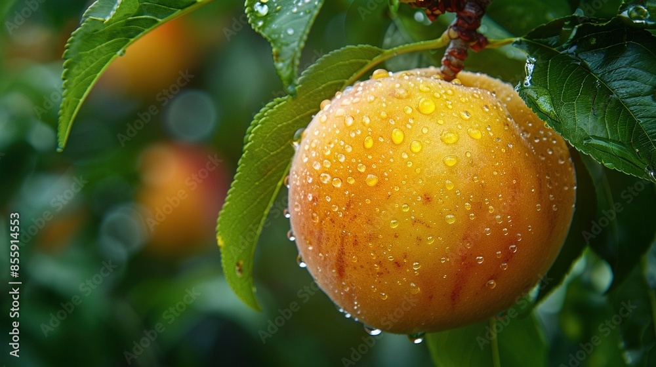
Q1. Does the width of the ripe yellow peach at pixel (x=428, y=200) exceed 0.14 metres? (Y/N)
A1. N

Q2. How far into the scene is the leaf with water droplets at pixel (x=275, y=160), counting from the camera?
A2. 0.251 metres

Q3. What's the depth to the ripe yellow peach at pixel (x=428, y=200)?
A3. 0.216 metres

Q4. How far are the leaf with water droplets at pixel (x=275, y=160) and the ripe yellow peach at pixel (x=428, y=200) from each other?
A4. 0.054 metres

